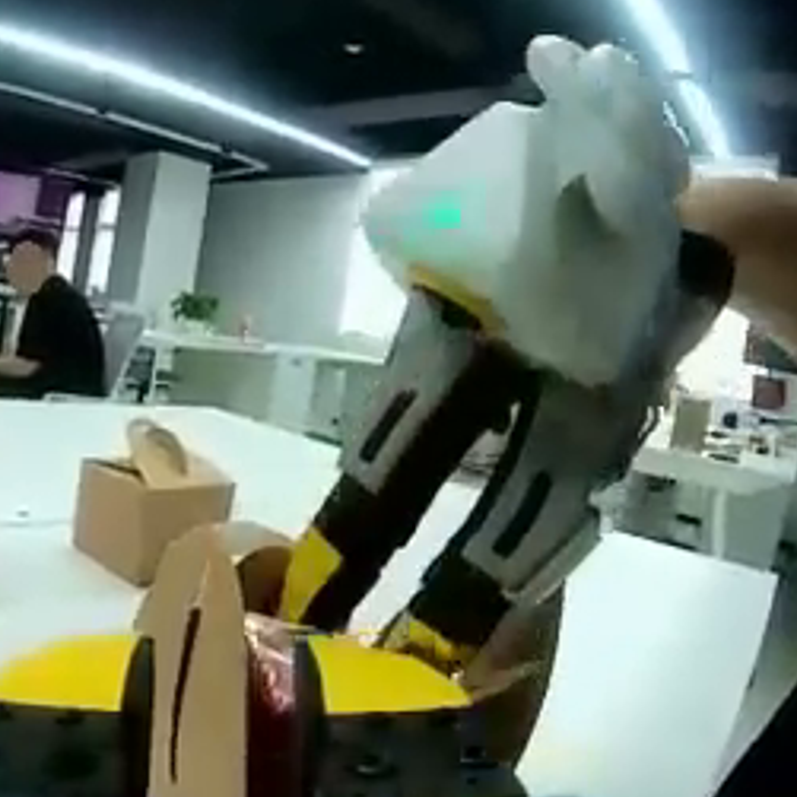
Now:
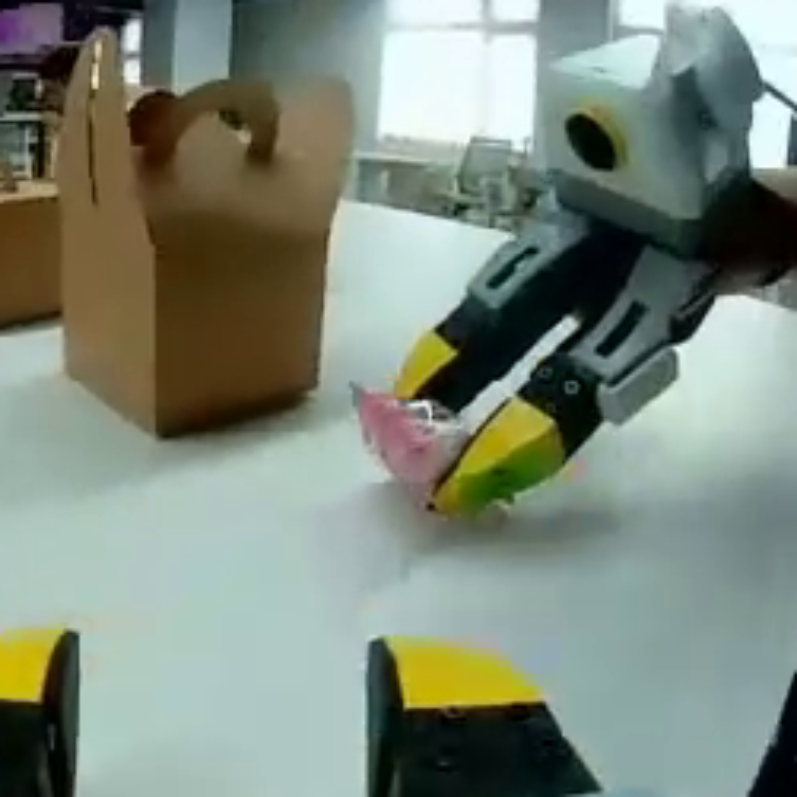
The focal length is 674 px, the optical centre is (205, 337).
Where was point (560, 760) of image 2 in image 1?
on the gripper
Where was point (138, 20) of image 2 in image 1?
[116, 193]
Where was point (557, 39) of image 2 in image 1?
hidden
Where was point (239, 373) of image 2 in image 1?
hidden
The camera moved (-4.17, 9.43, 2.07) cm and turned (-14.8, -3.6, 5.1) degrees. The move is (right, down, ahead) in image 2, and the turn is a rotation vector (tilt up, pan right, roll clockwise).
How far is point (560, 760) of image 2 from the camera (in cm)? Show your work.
Same point in image 1: it moves with the camera, so can't triangulate
Depth ≈ 6.4 cm
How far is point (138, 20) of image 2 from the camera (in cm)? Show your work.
Same point in image 1: (116, 193)
Lens distortion: too large to triangulate
Depth ≈ 611.9 cm
